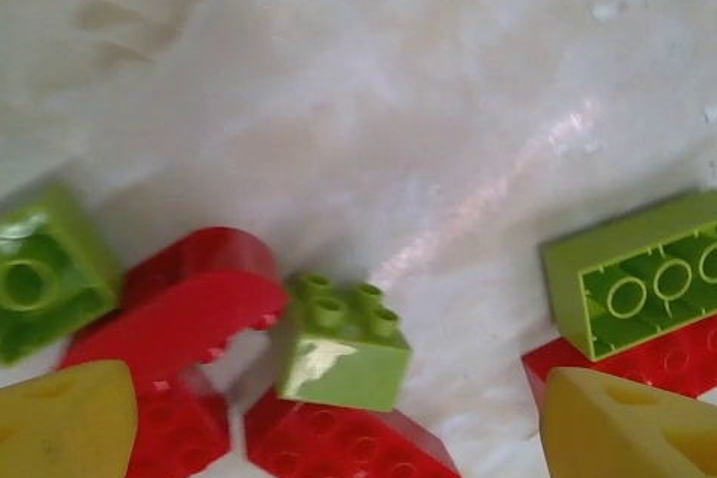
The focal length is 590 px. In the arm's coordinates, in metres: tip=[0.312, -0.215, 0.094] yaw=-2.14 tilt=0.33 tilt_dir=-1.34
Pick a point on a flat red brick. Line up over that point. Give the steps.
Flat red brick: pixel (352, 457)
Going straight down, the gripper lands at: (280, 252)
Offset right in the image: about 0.019 m
Offset up in the image: about -0.061 m
Image right, in the arm's axes = (cos(yaw), sin(yaw)) = (cos(-2.14), sin(-2.14)) = (-0.539, -0.842)
Image up, in the arm's axes = (-sin(yaw), cos(yaw)) = (0.842, -0.539)
Move = offset right * image right + offset up * image up = 0.019 * (-0.539, -0.842) + (-0.061) * (0.842, -0.539) = (-0.062, 0.017) m
Goal = tip + move = (0.312, -0.215) + (-0.062, 0.017) = (0.250, -0.198) m
Distance to move = sqrt((-0.062)^2 + 0.017^2) = 0.064 m
Lined up before the move (within 0.02 m)? 0.064 >= 0.02, so no
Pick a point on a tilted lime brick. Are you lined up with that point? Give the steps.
Tilted lime brick: pixel (341, 340)
Going straight down, the gripper lands at: (280, 252)
Offset right in the image: about 0.013 m
Offset up in the image: about -0.018 m
Image right, in the arm's axes = (cos(yaw), sin(yaw)) = (cos(-2.14), sin(-2.14)) = (-0.539, -0.842)
Image up, in the arm's axes = (-sin(yaw), cos(yaw)) = (0.842, -0.539)
Move = offset right * image right + offset up * image up = 0.013 * (-0.539, -0.842) + (-0.018) * (0.842, -0.539) = (-0.022, -0.001) m
Goal = tip + move = (0.312, -0.215) + (-0.022, -0.001) = (0.290, -0.216) m
Distance to move = sqrt((-0.022)^2 + (-0.001)^2) = 0.022 m
Lined up (within 0.02 m)? 0.022 >= 0.02, so no
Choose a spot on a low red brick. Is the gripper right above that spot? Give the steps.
Low red brick: pixel (645, 363)
Going straight down, the gripper lands at: (280, 252)
Offset right in the image: about 0.115 m
Offset up in the image: about -0.044 m
Image right, in the arm's axes = (cos(yaw), sin(yaw)) = (cos(-2.14), sin(-2.14)) = (-0.539, -0.842)
Image up, in the arm's axes = (-sin(yaw), cos(yaw)) = (0.842, -0.539)
Move = offset right * image right + offset up * image up = 0.115 * (-0.539, -0.842) + (-0.044) * (0.842, -0.539) = (-0.099, -0.073) m
Goal = tip + move = (0.312, -0.215) + (-0.099, -0.073) = (0.213, -0.288) m
Distance to move = sqrt((-0.099)^2 + (-0.073)^2) = 0.123 m
Lined up (within 0.02 m)? 0.123 >= 0.02, so no
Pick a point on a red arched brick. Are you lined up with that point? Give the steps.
Red arched brick: pixel (187, 298)
Going straight down, the gripper lands at: (280, 252)
Offset right in the image: about -0.024 m
Offset up in the image: about -0.003 m
Image right, in the arm's axes = (cos(yaw), sin(yaw)) = (cos(-2.14), sin(-2.14)) = (-0.539, -0.842)
Image up, in the arm's axes = (-sin(yaw), cos(yaw)) = (0.842, -0.539)
Move = offset right * image right + offset up * image up = -0.024 * (-0.539, -0.842) + (-0.003) * (0.842, -0.539) = (0.010, 0.022) m
Goal = tip + move = (0.312, -0.215) + (0.010, 0.022) = (0.322, -0.193) m
Distance to move = sqrt(0.010^2 + 0.022^2) = 0.024 m
Lined up (within 0.02 m)? 0.024 >= 0.02, so no
